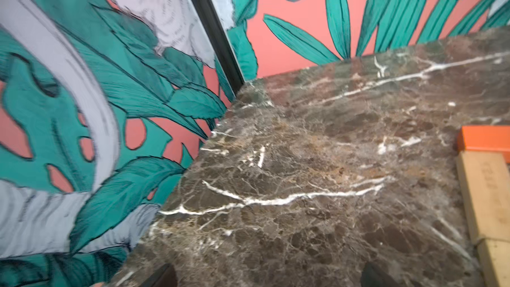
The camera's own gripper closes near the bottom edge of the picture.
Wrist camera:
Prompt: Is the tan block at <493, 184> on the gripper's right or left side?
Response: For the tan block at <493, 184>, it's right.

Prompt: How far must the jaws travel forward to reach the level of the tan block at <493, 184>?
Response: 56 mm forward.

